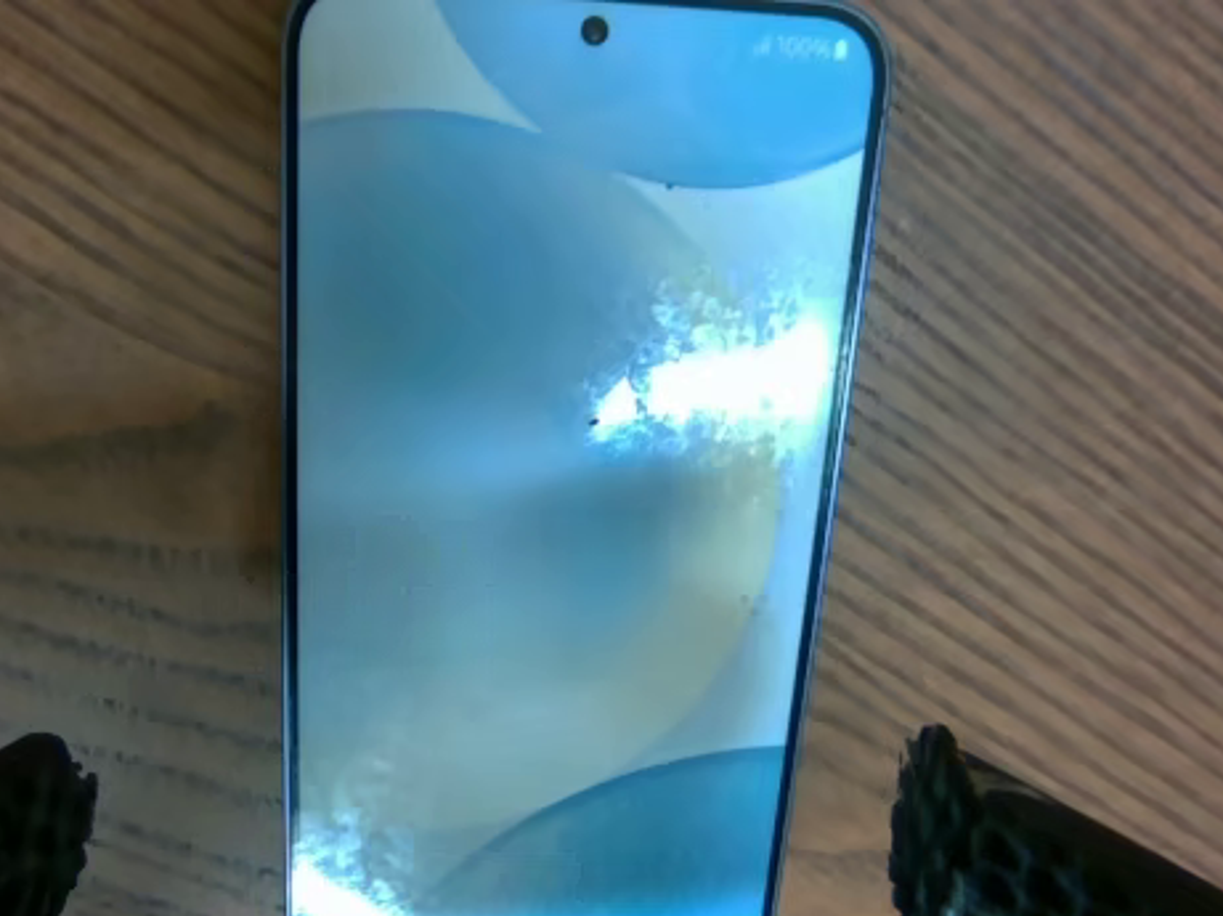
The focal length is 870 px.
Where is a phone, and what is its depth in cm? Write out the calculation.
Position in the image: (579, 187)
Endpoints: (287, 477), (834, 477)
Span in pixels = 834 - 287 = 547 px
Actual span: about 7.5 cm
Depth = focal length * actual span / span in pixels = 870 * 7.5 / 547 = 11.9 cm
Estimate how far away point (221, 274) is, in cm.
11.8
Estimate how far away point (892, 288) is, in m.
0.13
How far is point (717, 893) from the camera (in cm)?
13.5
